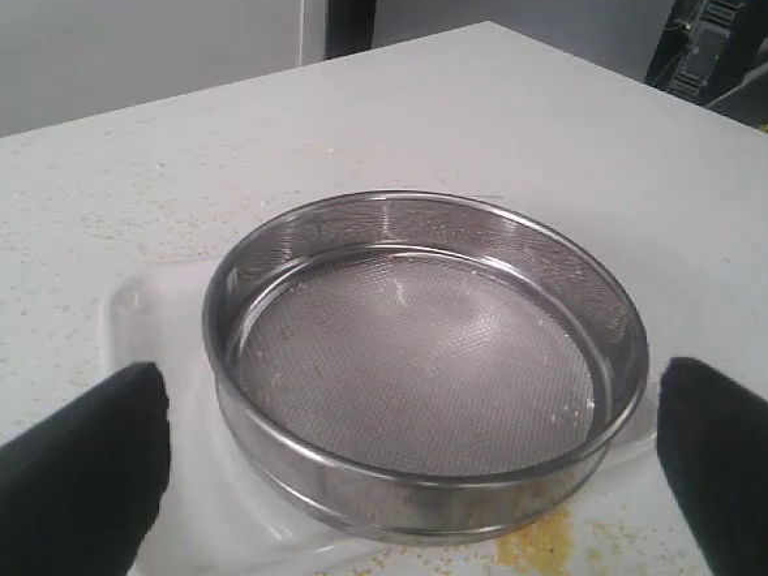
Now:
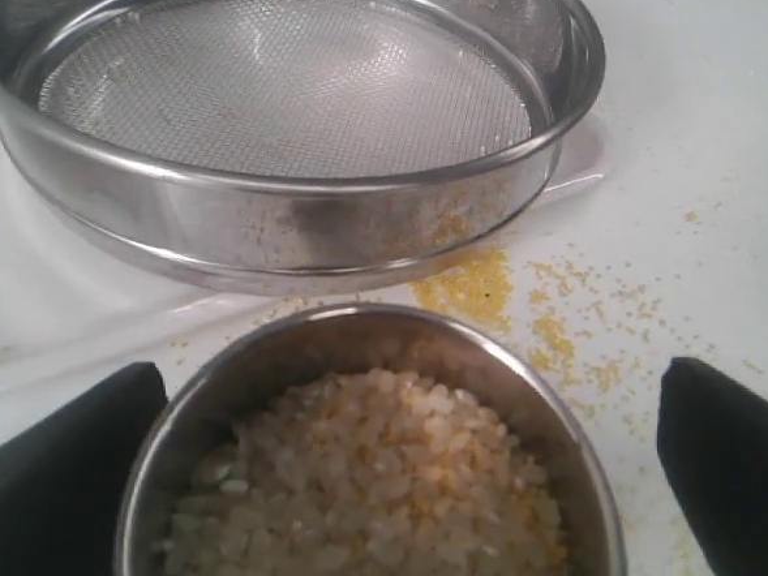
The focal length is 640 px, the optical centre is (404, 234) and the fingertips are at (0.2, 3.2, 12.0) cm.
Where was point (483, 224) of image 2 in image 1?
[548, 498]
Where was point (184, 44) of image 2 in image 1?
[335, 309]
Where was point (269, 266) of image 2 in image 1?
[389, 525]
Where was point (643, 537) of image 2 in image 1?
out of view
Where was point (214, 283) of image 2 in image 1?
[350, 531]
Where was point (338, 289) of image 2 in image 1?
[439, 543]
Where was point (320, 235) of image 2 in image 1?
[430, 510]
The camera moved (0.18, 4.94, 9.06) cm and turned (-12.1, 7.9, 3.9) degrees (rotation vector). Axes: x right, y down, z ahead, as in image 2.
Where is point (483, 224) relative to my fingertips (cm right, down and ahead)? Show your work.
Same point in image 1: (548, 498)
Lens distortion: small
Without the rotation = (548, 498) rotated by (12.1, -7.9, -3.9) degrees = (463, 340)
Shift in y = 340 - 224 = 116 px
Pixels from centre = 340 - 234 = 106 px
Depth = (focal length * move down - pixels from centre * move ahead) / shift = (640 * 4.94 - 106 * 9.06) / 116 = (3161.6 - 960.36) / 116 = 2201.24 / 116 = 19.0 cm
Right of the camera = (x - centre x) * depth / focal length = (483 - 404) * 19.0 / 640 = 2.3 cm
Down from the camera = (y - centre y) * depth / focal length = (224 - 234) * 19.0 / 640 = -0.3 cm
Offset = (right, down, depth) - fingertips = (2.3, -0.3, 19.0) - (0.2, 3.2, 12.0) = (2.1, -3.5, 7.0) cm
Would the fingertips close on that exact spot? no
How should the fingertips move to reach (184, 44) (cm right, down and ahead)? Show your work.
Same point in image 1: (335, 309)
Lens distortion: small
Without the rotation = (335, 309) rotated by (12.1, -7.9, -3.9) degrees = (245, 181)
Shift in y = 181 - 44 = 137 px
Pixels from centre = 181 - 234 = -53 px
Depth = (focal length * move down - pixels from centre * move ahead) / shift = (640 * 4.94 - (-53) * 9.06) / 137 = (3161.6 - (-480.18)) / 137 = 3641.78 / 137 = 26.6 cm
Right of the camera = (x - centre x) * depth / focal length = (184 - 404) * 26.6 / 640 = -9.1 cm
Down from the camera = (y - centre y) * depth / focal length = (44 - 234) * 26.6 / 640 = -7.9 cm
Offset = (right, down, depth) - fingertips = (-9.1, -7.9, 26.6) - (0.2, 3.2, 12.0) = (-9.3, -11.1, 14.6) cm
Would the fingertips close on that exact spot? no
